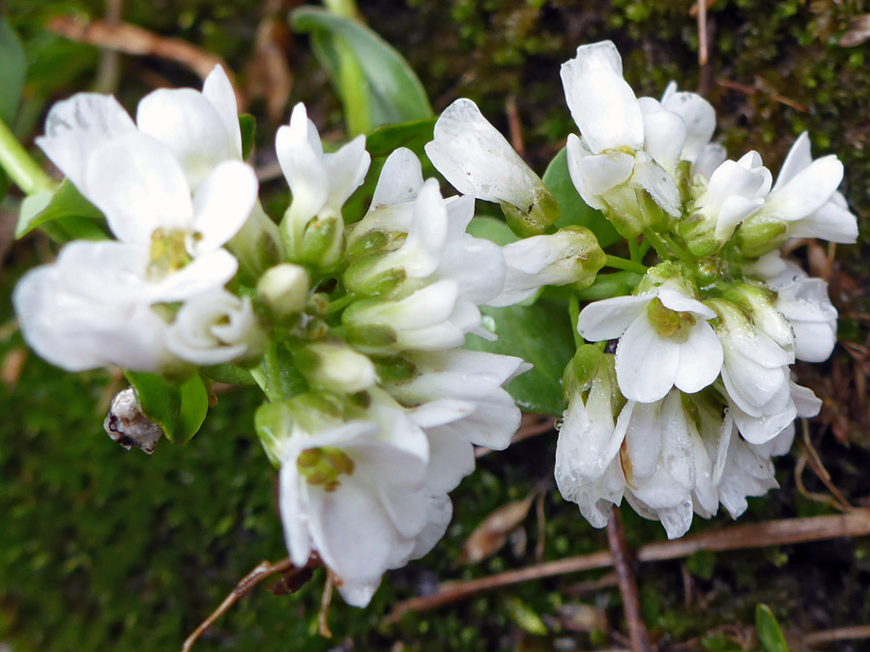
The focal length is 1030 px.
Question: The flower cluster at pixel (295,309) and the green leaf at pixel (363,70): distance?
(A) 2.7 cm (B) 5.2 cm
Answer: (B) 5.2 cm

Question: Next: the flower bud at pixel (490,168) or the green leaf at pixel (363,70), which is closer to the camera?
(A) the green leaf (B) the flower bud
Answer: (B) the flower bud

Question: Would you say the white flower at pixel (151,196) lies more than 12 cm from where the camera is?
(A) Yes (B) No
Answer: (B) No

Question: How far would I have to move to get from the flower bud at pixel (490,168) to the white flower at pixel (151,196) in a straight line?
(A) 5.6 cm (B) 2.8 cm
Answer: (B) 2.8 cm

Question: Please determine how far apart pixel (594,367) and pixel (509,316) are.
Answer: 1.3 cm

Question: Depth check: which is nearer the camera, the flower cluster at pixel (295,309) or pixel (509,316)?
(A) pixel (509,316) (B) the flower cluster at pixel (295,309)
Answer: (B) the flower cluster at pixel (295,309)

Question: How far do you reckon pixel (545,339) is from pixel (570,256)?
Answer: 1.4 cm

